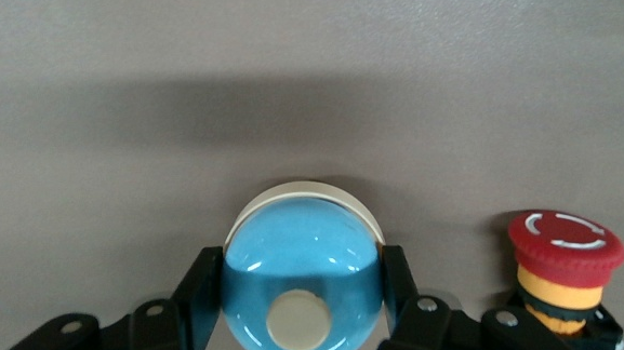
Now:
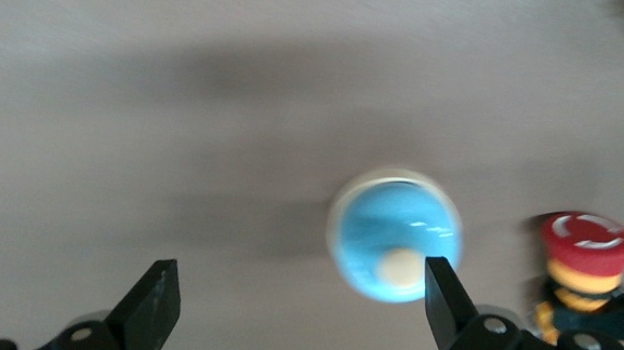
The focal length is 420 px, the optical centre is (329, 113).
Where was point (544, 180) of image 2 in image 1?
[516, 168]
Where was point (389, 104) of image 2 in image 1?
[333, 59]
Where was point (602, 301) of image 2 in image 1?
[582, 321]
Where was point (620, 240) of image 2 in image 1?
[604, 242]
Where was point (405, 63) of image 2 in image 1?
[354, 9]
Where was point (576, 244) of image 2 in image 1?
[552, 242]
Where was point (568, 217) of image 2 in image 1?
[543, 215]
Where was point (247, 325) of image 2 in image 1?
hidden
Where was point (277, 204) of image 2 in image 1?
[190, 176]
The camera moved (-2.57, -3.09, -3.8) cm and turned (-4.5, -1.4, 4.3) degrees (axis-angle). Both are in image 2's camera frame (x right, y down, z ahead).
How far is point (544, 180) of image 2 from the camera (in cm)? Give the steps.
Match in image 1: (516, 168)
Lens distortion: small
Corrected for the turn = (516, 168) rotated by (4.5, 1.4, -4.3) degrees = (530, 121)
Disparity in y = 121 - 180 = -59 px
Pixels from centre = 121 - 113 = 8 px
Depth = (focal length * move down - pixels from centre * move ahead) / disparity = (420 * (-3.09) - 8 * (-3.8)) / (-59) = (-1297.8 - (-30.4)) / (-59) = -1267.4 / (-59) = 21.5 cm
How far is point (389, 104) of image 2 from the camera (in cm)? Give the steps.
Match in image 1: (333, 59)
Lens distortion: small
Corrected for the turn = (333, 59) rotated by (4.5, 1.4, -4.3) degrees = (338, 25)
Disparity in y = 25 - 104 = -79 px
Pixels from centre = 25 - 113 = -88 px
Depth = (focal length * move down - pixels from centre * move ahead) / disparity = (420 * (-3.09) - (-88) * (-3.8)) / (-79) = (-1297.8 - 334.4) / (-79) = -1632.2 / (-79) = 20.7 cm
